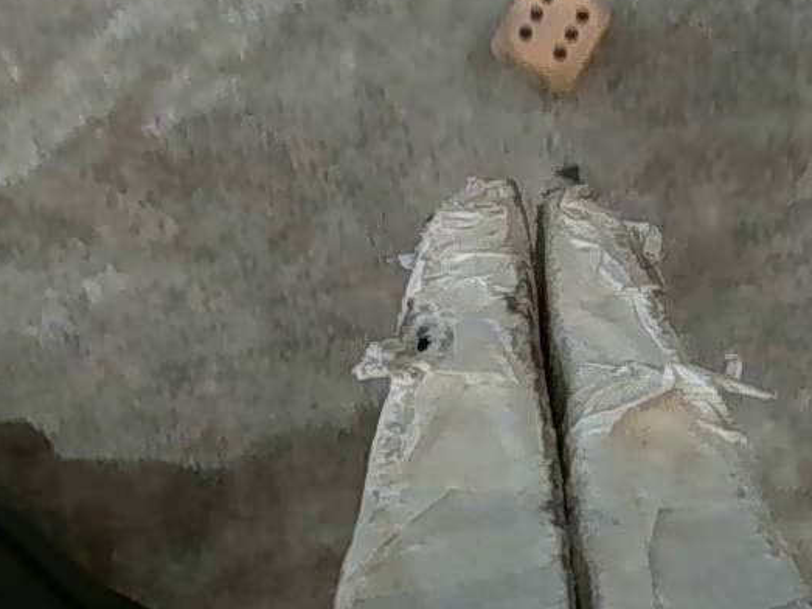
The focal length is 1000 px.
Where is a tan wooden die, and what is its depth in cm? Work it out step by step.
Pixel: (553, 24)
Edge pixels: (513, 6), (592, 55)
Size in pixels = √((592 - 513)² + (55 - 6)²) = 93 px
True size ≈ 4.8 cm
Depth = focal length × true size / size in pixels = 1000 × 4.8 / 93 = 51.6 cm
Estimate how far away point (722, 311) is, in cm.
55.8
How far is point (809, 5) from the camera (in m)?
0.553
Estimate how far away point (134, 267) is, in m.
0.580
